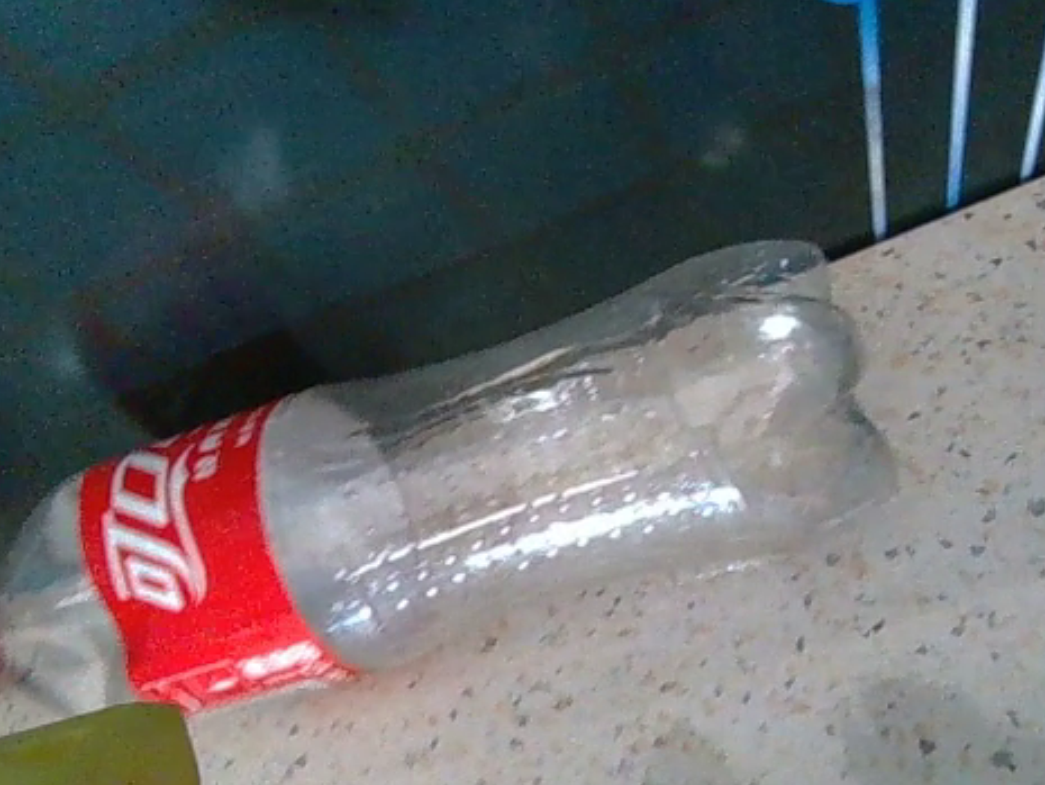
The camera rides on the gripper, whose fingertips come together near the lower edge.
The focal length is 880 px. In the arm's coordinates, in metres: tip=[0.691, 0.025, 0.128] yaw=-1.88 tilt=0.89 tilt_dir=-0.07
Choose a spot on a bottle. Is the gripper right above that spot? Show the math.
Bottle: pixel (329, 534)
Going straight down, the gripper lands at: (766, 766)
Offset right in the picture ≈ -0.073 m
Offset up in the picture ≈ 0.043 m
Picture right, in the arm's axes = (cos(yaw), sin(yaw)) = (cos(-1.88), sin(-1.88)) = (-0.304, -0.953)
Picture up, in the arm's axes = (-sin(yaw), cos(yaw)) = (0.953, -0.304)
Move = offset right × picture right + offset up × picture up = -0.073 × (-0.304, -0.953) + 0.043 × (0.953, -0.304) = (0.063, 0.056) m
Goal = tip + move = (0.691, 0.025) + (0.063, 0.056) = (0.754, 0.081) m
Length of the move = √(0.063² + 0.056²) = 0.084 m
Lined up (within 0.02 m)? 0.084 ≥ 0.02, so no
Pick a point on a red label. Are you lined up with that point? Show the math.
Red label: pixel (174, 536)
Going straight down, the gripper lands at: (766, 766)
Offset right in the picture ≈ -0.106 m
Offset up in the picture ≈ 0.044 m
Picture right, in the arm's axes = (cos(yaw), sin(yaw)) = (cos(-1.88), sin(-1.88)) = (-0.304, -0.953)
Picture up, in the arm's axes = (-sin(yaw), cos(yaw)) = (0.953, -0.304)
Move = offset right × picture right + offset up × picture up = -0.106 × (-0.304, -0.953) + 0.044 × (0.953, -0.304) = (0.074, 0.088) m
Goal = tip + move = (0.691, 0.025) + (0.074, 0.088) = (0.765, 0.113) m
Length of the move = √(0.074² + 0.088²) = 0.115 m
Lined up (within 0.02 m)? 0.115 ≥ 0.02, so no
